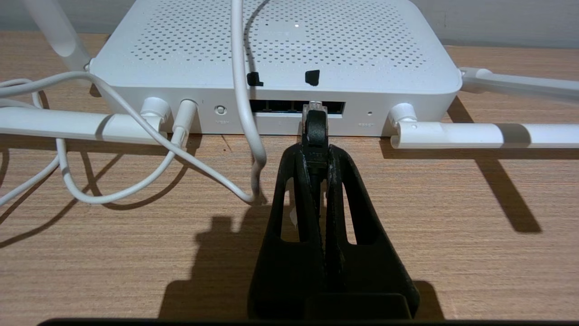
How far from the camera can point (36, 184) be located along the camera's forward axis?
0.483ft

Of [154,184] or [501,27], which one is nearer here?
[154,184]

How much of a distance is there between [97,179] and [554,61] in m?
0.340

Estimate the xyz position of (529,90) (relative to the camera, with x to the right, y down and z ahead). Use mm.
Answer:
(109, -35, 133)

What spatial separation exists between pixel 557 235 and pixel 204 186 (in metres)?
0.175

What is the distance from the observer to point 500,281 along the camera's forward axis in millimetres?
127

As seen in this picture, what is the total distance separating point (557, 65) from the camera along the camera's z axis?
234 millimetres

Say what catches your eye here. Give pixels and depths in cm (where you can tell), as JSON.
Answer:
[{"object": "ethernet cable", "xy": [314, 131]}, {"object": "router", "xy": [280, 50], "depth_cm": 16.7}]

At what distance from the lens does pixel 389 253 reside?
0.074 m

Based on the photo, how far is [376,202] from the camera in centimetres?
15.0

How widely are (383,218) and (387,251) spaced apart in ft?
0.241

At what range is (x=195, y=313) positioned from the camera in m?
0.114

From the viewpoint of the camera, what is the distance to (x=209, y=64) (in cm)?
15.6

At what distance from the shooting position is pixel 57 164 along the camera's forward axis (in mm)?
153

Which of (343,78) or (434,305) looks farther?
(343,78)

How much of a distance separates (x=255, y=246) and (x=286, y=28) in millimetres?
131

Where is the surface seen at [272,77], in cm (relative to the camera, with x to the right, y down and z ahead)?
(-0.9, -4.7, 15.3)

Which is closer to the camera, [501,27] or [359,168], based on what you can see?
[359,168]
